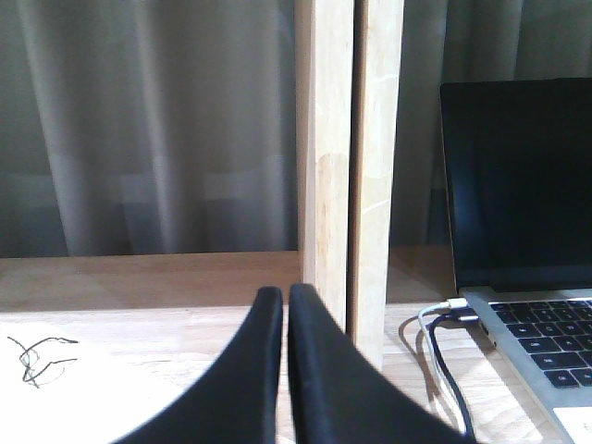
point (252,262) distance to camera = 56.8 centimeters
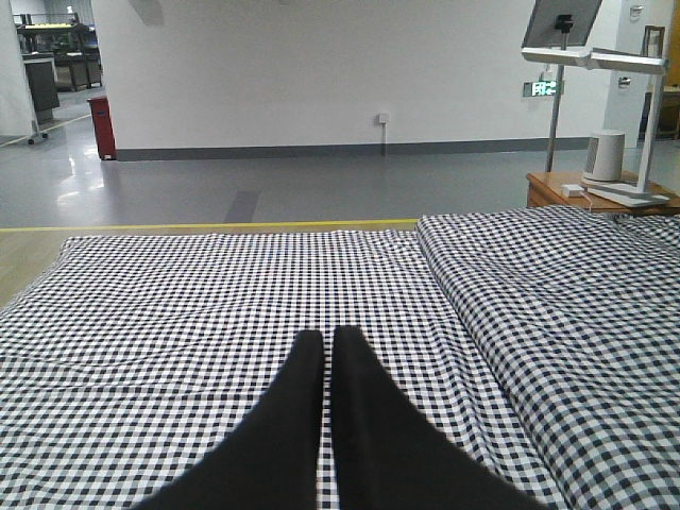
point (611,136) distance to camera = 186.7 centimeters
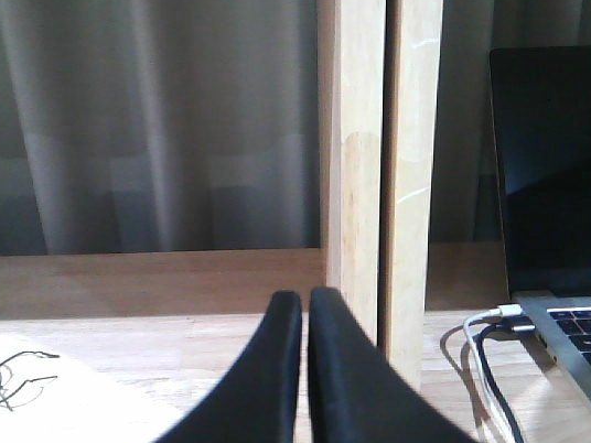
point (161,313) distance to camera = 47.9 centimeters
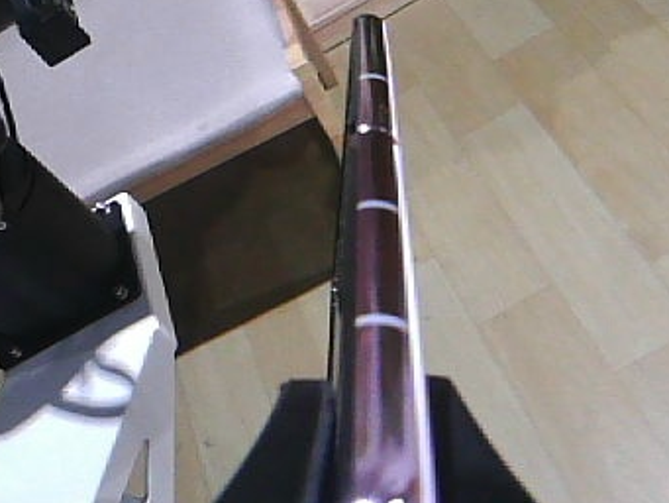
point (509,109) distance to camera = 158.7 centimeters
